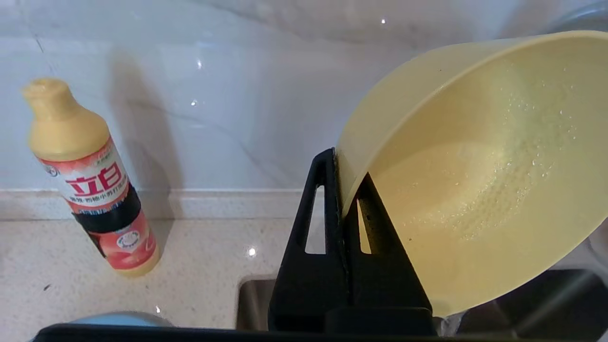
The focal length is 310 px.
Compared with the yellow bowl at pixel (x=475, y=180), is the dish soap bottle at pixel (x=93, y=180) closer to the camera?
[A] No
[B] Yes
A
If I'm looking through this camera, how far away is point (x=457, y=209)?
[A] 32.5 cm
[B] 9.7 cm
[C] 17.7 cm
C
From this vantage point, how far off is point (x=457, y=256)?
[A] 16.9 cm
[B] 32.6 cm
A
What distance separates point (x=457, y=283) from the camera?
[A] 8.0 cm
[B] 16.1 cm
B
Can you tell how far point (x=260, y=272) is from the camera?
[A] 42.2 cm
[B] 22.1 cm
A
Point (x=460, y=240) closer than 10 cm to the lens?
[A] Yes
[B] No
B
Tell me how far it is between the dish soap bottle at pixel (x=93, y=180) and the yellow bowl at pixel (x=475, y=180).
[A] 17.0 cm
[B] 9.3 cm
[C] 5.1 cm
[D] 30.8 cm
D
